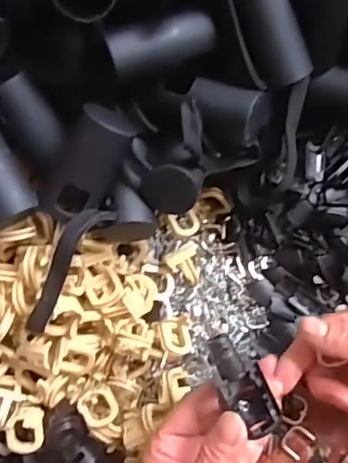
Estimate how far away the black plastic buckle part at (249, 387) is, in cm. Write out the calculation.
Endpoints: (215, 336), (266, 436)
True span ≈ 5.8 cm
Span in the image = √((266 - 215)² + (436 - 336)²) = 112 px
Focal length ≈ 530 px
Distance = focal length · true span / span in the image = 530 · 5.8 / 112 = 27.4 cm
